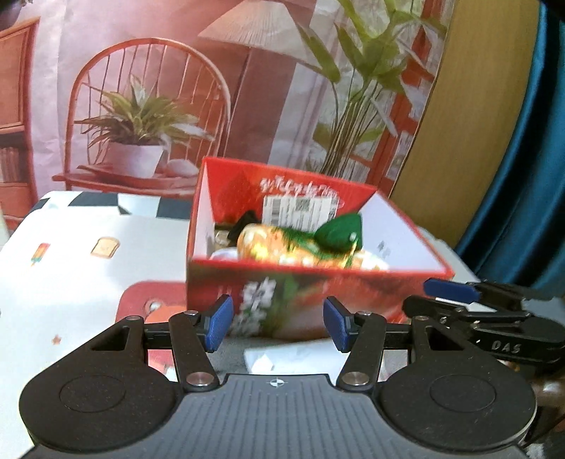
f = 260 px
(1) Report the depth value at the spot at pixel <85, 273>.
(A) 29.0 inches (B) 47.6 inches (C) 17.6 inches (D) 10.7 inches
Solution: D
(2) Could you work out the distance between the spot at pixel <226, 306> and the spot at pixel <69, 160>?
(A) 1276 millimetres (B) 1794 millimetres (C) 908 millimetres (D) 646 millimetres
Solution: D
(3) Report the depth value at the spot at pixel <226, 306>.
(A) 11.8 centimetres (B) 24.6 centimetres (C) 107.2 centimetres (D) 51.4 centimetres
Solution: A
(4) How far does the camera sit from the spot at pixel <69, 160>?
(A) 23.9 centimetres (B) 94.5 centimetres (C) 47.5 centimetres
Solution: C
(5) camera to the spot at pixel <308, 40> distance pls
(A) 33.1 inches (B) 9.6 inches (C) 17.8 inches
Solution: C
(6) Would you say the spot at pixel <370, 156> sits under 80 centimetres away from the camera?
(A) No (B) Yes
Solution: B
